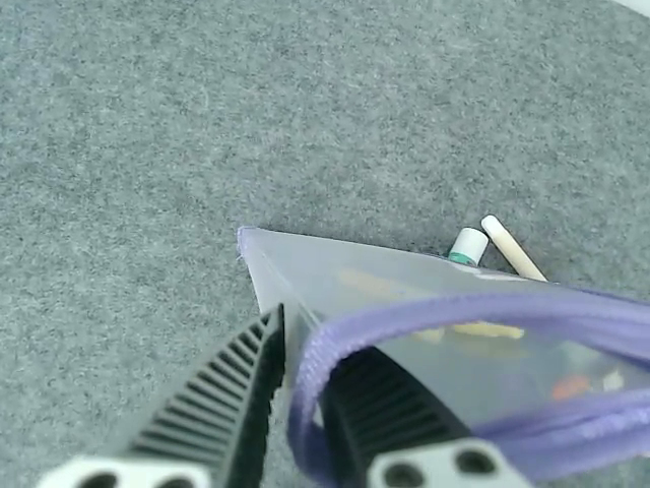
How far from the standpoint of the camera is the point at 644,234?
13.64 inches

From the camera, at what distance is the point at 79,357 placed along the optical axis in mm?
279

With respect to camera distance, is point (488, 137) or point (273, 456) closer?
point (273, 456)

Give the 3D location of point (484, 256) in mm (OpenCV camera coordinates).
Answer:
(114, 9, 326)

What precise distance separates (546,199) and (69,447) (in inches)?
14.03

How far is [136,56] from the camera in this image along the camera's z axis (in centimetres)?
33.5

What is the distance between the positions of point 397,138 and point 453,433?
0.284 metres

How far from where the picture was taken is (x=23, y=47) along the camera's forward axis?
0.326m

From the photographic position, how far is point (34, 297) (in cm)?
28.4

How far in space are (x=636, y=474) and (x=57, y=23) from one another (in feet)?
1.666

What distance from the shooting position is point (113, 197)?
30.6cm

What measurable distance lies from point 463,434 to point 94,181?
0.295 meters

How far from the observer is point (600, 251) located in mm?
338

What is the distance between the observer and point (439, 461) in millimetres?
76

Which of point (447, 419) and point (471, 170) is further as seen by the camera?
point (471, 170)

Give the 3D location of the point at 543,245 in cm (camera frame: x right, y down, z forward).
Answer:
(16.0, 0.1, 33.4)

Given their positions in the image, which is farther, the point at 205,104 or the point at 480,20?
the point at 480,20
